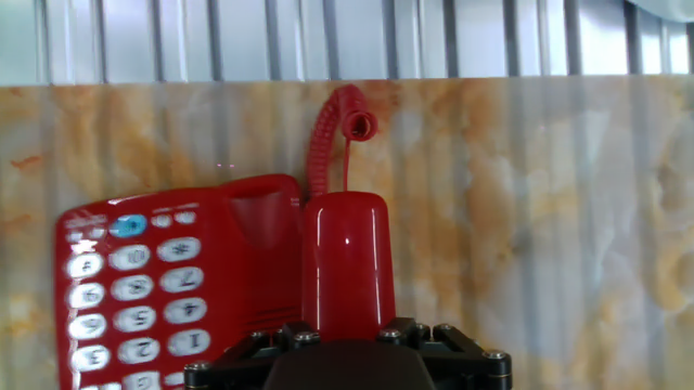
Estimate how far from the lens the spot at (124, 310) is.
Somewhere near 29.7 centimetres.

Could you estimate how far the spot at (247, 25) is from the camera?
It's about 33.9 centimetres away.

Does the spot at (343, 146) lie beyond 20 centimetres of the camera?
Yep.

